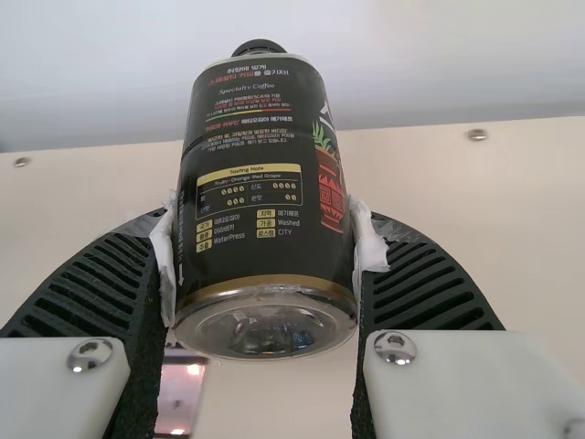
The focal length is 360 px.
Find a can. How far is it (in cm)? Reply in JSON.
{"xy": [262, 240], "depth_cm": 9.2}
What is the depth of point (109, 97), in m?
0.370
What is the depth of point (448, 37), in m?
0.304
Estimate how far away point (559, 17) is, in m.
0.287
